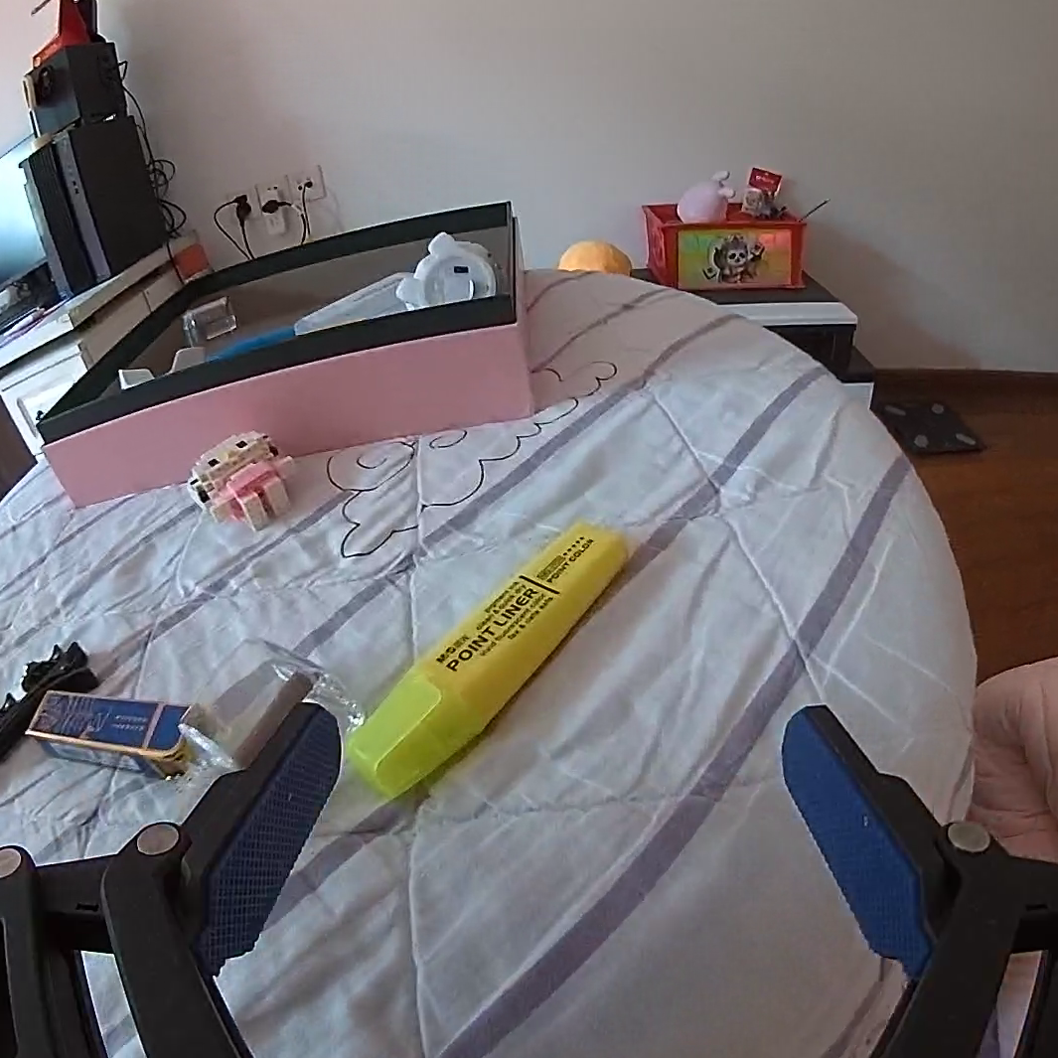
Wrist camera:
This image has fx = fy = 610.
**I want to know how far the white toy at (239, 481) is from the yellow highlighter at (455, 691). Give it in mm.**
Around 152 millimetres

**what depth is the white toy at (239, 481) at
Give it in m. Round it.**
Around 0.24 metres

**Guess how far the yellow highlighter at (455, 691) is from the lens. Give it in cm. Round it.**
Around 15 centimetres

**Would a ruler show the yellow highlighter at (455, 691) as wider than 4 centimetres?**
No

